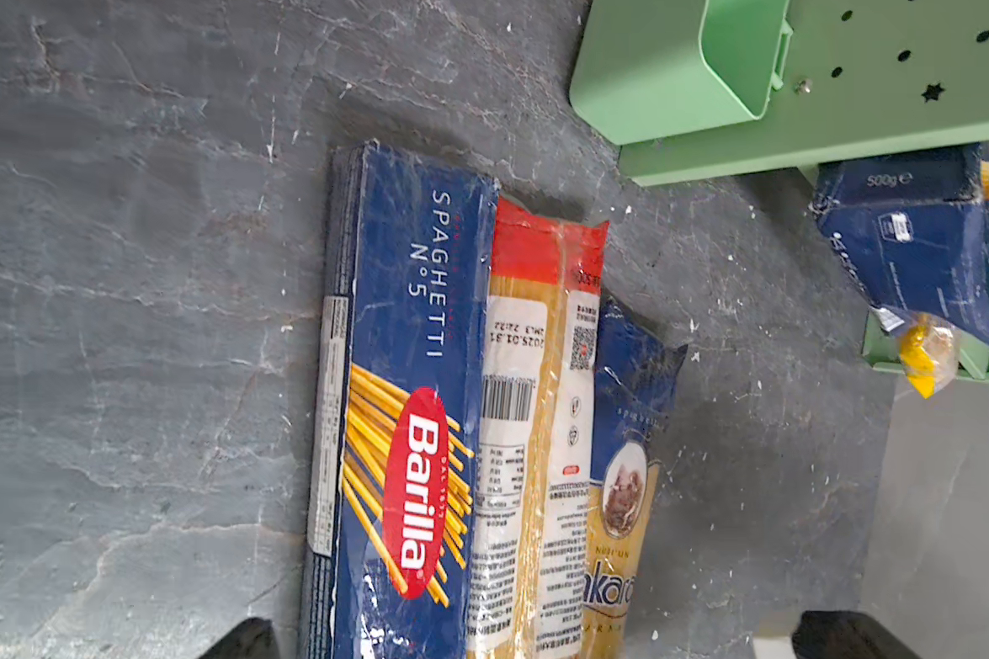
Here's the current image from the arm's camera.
how far to strafe and how far to raise or lower to aim at the long blue Barilla spaghetti box at pixel x=414, y=210
Measure in inches. Count left and up as positive. Answer: 2.3, 0.9
What forward distance along the gripper's axis separates the fingertips from the long blue Barilla spaghetti box at pixel x=414, y=210? Measure in inches. Answer: 6.9
